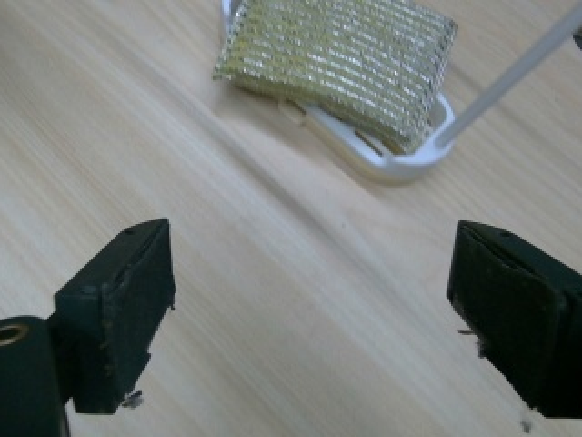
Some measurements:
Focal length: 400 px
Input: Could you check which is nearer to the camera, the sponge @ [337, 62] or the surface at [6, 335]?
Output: surface at [6, 335]
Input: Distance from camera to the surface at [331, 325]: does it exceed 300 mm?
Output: No
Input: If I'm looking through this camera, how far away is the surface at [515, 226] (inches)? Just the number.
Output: 9.9
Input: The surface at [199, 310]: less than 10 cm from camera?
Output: No
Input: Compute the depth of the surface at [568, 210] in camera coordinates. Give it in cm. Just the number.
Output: 26.5
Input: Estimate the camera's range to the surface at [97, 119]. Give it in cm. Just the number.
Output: 22.2
